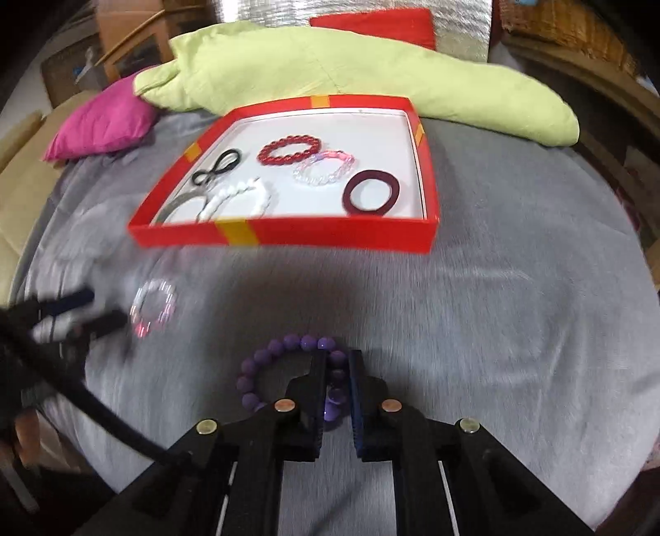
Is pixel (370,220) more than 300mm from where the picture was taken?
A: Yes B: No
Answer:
B
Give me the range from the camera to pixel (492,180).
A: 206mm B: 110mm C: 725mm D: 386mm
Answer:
A
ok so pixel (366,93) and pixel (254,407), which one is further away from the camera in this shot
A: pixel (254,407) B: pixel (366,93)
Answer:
B
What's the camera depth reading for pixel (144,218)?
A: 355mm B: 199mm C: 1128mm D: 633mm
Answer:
B
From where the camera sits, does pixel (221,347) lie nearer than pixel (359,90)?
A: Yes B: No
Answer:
A
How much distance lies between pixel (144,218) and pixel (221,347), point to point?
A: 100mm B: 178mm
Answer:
B
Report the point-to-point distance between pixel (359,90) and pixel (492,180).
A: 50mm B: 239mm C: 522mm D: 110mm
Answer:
B
